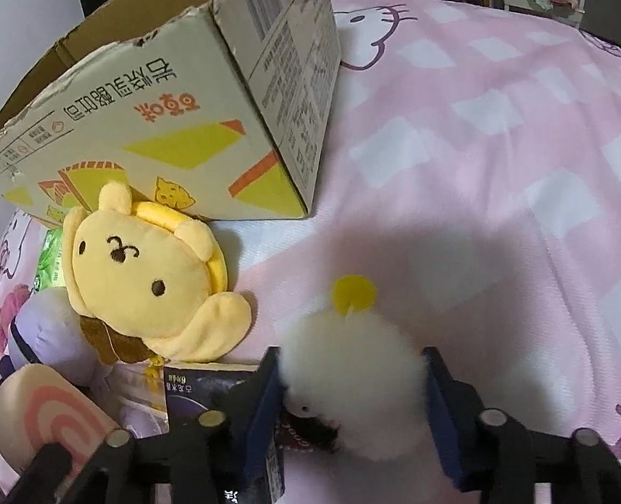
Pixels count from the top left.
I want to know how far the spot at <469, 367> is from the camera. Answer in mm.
115 millimeters
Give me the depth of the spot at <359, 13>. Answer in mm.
246 millimeters
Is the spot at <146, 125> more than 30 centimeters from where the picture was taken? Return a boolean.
false
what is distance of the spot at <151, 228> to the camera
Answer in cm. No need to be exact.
14 centimeters
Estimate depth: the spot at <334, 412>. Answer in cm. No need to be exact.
10 centimeters
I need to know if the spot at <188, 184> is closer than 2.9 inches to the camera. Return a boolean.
false
